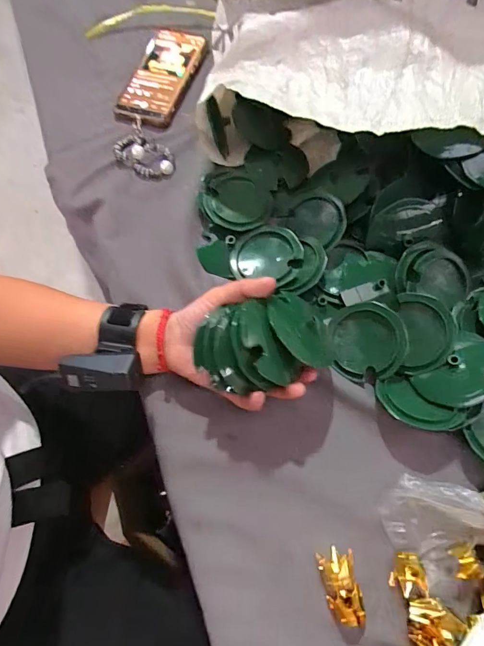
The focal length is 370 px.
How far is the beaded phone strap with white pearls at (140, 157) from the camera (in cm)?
45.4
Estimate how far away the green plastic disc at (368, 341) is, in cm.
36.2
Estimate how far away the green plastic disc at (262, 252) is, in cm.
40.8
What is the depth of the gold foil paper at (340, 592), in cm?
30.1
